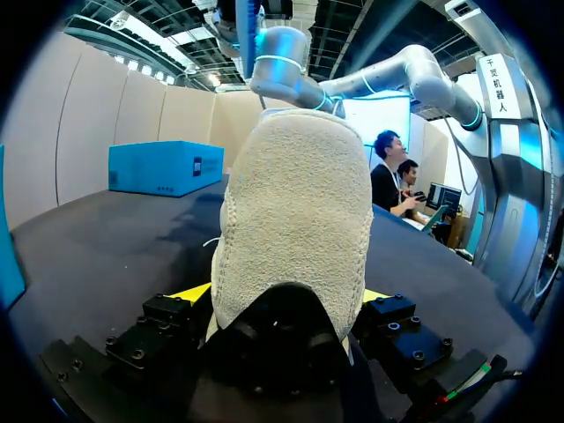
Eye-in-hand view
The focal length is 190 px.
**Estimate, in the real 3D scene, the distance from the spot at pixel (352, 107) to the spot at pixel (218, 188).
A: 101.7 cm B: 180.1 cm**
B

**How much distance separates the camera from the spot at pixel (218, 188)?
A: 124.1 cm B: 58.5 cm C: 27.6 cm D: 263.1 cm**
B

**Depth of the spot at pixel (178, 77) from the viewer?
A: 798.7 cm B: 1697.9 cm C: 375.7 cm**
C

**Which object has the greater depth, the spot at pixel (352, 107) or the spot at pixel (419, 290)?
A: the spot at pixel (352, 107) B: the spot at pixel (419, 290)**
A

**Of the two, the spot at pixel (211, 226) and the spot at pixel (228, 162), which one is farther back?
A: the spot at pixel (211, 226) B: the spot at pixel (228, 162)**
B

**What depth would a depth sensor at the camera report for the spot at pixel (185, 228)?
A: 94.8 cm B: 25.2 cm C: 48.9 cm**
B

